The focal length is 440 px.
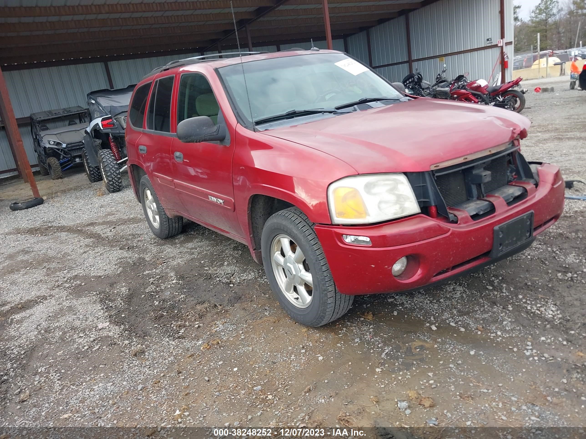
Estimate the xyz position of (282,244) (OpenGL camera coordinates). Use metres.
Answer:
(-0.07, -0.16, -2.84)

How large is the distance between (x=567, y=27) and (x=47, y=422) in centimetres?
7468

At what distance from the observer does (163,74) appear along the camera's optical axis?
4.15m

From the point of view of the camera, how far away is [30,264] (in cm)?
507

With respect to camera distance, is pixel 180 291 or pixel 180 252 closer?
pixel 180 291

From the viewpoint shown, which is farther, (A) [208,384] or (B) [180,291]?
(B) [180,291]

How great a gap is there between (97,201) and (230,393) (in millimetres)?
6674

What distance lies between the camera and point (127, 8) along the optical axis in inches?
409

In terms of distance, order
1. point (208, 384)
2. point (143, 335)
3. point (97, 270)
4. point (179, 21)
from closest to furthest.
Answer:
point (208, 384) < point (143, 335) < point (97, 270) < point (179, 21)

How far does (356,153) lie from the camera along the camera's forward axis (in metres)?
2.37

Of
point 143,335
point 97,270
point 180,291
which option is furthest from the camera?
point 97,270

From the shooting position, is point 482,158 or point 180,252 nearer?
point 482,158

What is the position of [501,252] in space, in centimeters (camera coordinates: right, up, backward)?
(115, -18, -245)

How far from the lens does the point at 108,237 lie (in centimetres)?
570

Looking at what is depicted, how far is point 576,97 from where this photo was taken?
522 inches

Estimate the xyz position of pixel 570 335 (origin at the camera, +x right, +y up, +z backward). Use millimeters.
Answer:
(1533, -643, -2445)

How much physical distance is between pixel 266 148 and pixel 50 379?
1.96 metres

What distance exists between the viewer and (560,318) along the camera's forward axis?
2.61m

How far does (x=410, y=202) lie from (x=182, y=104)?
7.54ft

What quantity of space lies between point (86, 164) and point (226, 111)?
26.7 feet

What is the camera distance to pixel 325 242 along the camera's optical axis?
239cm

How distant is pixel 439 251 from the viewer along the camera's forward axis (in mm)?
2273

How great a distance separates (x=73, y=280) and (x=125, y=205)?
126 inches
